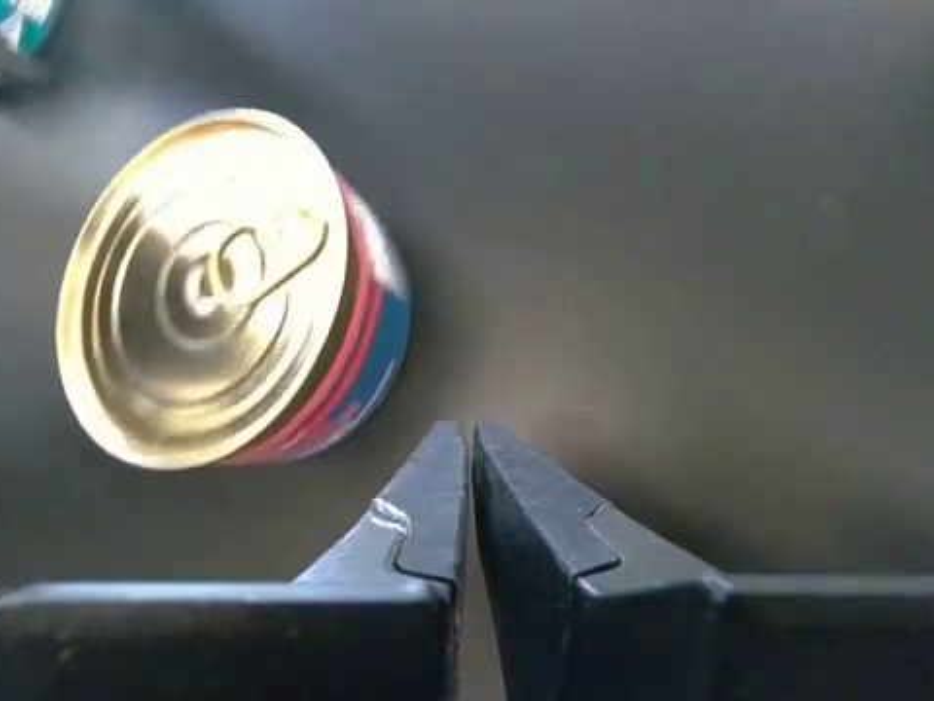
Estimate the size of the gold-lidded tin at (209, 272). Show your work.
Real size ≈ 8.2 cm
Edge pixels: (134, 462), (272, 115)
Size in pixels = √((272 − 134)² + (462 − 115)²) = 373 px
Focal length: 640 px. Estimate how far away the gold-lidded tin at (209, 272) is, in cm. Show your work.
Distance = focal length × real size / size in pixels = 640 × 8.2 / 373 = 14.1 cm
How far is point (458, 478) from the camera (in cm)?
8.1
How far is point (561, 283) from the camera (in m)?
0.16
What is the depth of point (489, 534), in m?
0.09
